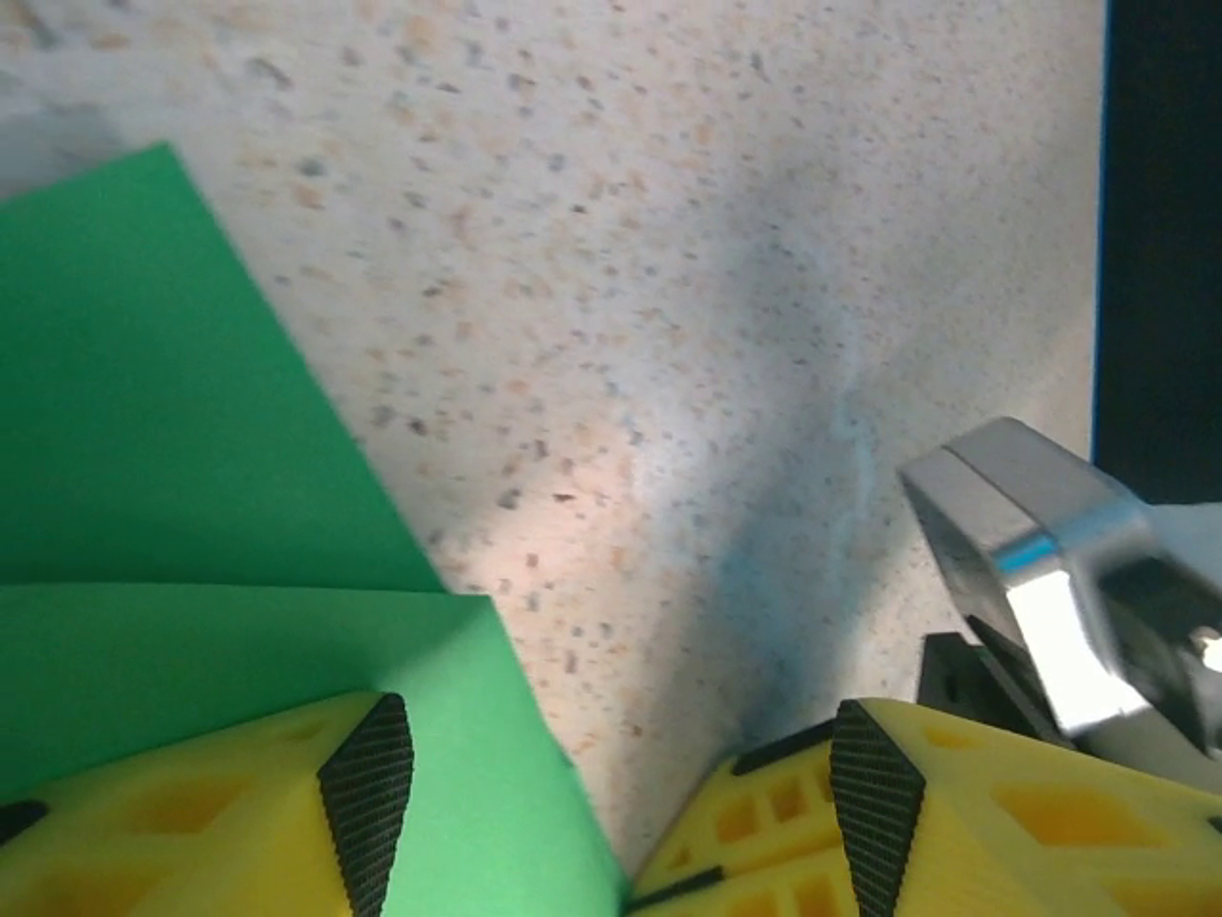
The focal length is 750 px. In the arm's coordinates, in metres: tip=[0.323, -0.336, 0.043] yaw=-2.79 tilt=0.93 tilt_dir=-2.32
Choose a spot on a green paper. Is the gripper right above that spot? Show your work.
Green paper: at (176, 453)
Where the gripper would land: (464, 669)
Gap right in the picture ≈ -0.039 m
Gap up in the picture ≈ 0.036 m
Picture right, in the arm's axes = (cos(yaw), sin(yaw)) = (cos(-2.79), sin(-2.79)) = (-0.939, -0.344)
Picture up, in the arm's axes = (-sin(yaw), cos(yaw)) = (0.344, -0.939)
Move = gap right × picture right + gap up × picture up = -0.039 × (-0.939, -0.344) + 0.036 × (0.344, -0.939) = (0.049, -0.020) m
Goal = tip + move = (0.323, -0.336) + (0.049, -0.020) = (0.372, -0.356) m
Length of the move = √(0.049² + (-0.020)²) = 0.053 m
Lined up (within 0.02 m)? 0.053 ≥ 0.02, so no
